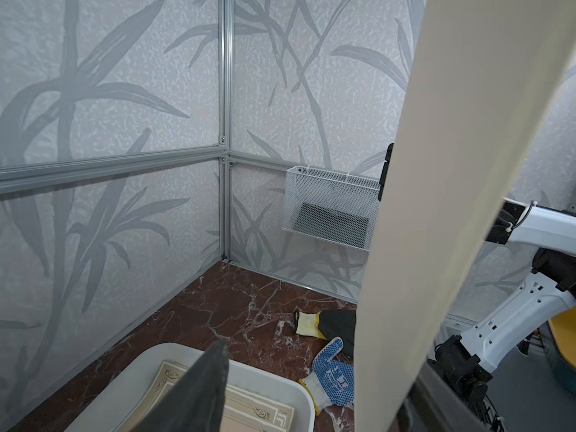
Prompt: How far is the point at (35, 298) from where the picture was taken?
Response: 484 millimetres

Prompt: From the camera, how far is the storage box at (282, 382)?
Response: 464 millimetres

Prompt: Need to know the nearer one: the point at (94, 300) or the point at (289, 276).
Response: the point at (94, 300)

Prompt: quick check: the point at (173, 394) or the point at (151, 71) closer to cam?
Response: the point at (173, 394)

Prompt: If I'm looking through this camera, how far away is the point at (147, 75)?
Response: 586 millimetres

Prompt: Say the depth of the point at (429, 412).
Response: 62 millimetres

